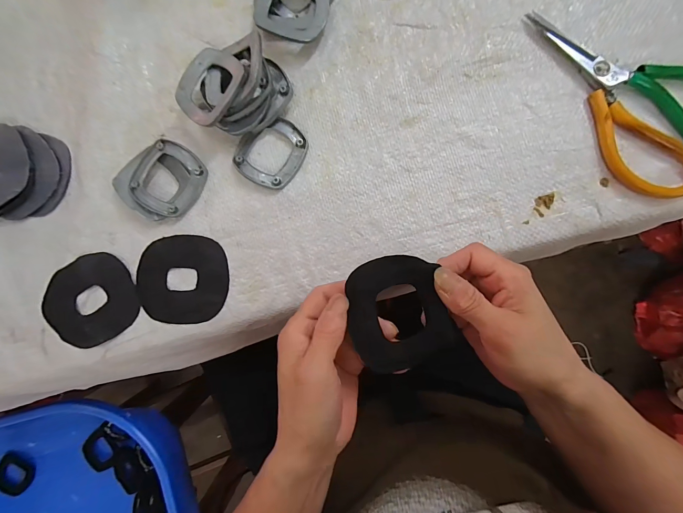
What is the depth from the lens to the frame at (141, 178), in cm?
27.6
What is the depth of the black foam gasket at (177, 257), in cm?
27.5
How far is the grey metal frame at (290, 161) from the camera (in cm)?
27.4
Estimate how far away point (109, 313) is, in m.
0.274
